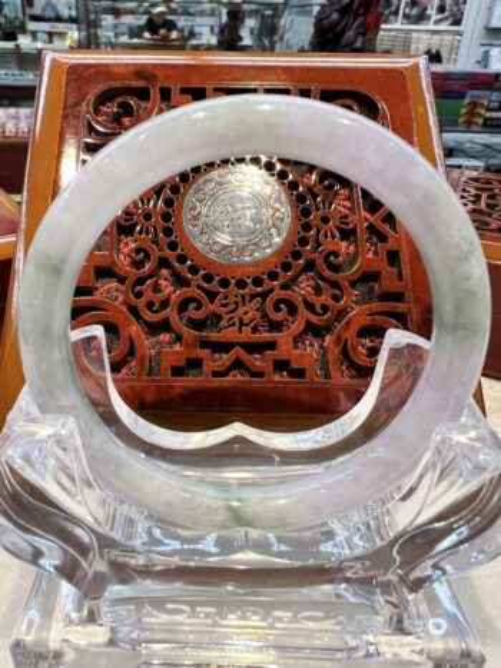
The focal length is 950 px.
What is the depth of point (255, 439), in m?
0.189
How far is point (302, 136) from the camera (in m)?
0.154
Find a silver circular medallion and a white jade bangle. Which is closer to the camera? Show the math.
Silver circular medallion: at (236, 215), depth: about 20.6 cm
White jade bangle: at (307, 146), depth: about 15.5 cm
Comparison: 15.5 < 20.6
Closer to the camera: white jade bangle
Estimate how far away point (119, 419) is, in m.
0.183
